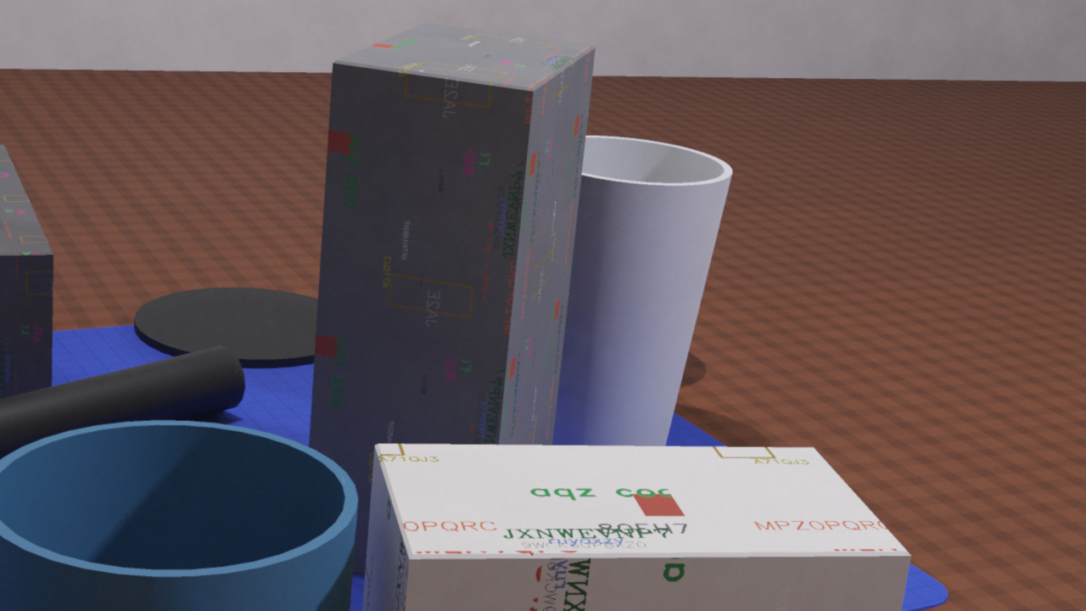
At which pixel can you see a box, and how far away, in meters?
(445, 244), 0.505 meters

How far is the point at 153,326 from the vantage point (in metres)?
0.73

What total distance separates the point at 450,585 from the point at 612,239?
25.2cm

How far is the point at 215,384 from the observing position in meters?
0.64

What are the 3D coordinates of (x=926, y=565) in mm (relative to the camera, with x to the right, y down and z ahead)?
(133, 90, 594)

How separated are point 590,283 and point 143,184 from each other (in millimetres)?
431

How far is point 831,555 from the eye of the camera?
0.40 meters

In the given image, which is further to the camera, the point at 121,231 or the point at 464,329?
the point at 121,231

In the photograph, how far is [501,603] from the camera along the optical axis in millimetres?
388

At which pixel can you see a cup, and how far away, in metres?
(635,288), 0.623 metres

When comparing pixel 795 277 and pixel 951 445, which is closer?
pixel 951 445

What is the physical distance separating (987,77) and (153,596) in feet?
4.67

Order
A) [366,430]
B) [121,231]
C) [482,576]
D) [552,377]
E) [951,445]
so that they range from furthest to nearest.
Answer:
[121,231] > [951,445] > [552,377] > [366,430] > [482,576]

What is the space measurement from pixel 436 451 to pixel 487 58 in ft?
0.47

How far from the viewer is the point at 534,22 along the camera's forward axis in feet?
4.67

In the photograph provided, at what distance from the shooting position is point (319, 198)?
98.3 centimetres

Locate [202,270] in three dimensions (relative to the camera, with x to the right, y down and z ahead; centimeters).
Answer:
(-16.6, -1.7, 83.3)

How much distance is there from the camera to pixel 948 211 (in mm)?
1110

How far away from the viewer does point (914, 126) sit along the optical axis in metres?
1.39
